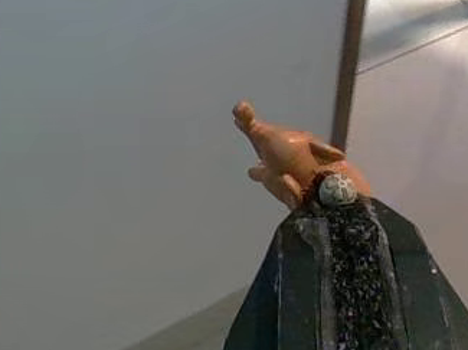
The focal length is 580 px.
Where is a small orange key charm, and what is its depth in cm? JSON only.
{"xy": [287, 156], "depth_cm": 11.2}
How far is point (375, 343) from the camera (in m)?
0.07
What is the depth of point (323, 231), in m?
0.08
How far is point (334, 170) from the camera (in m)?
0.11
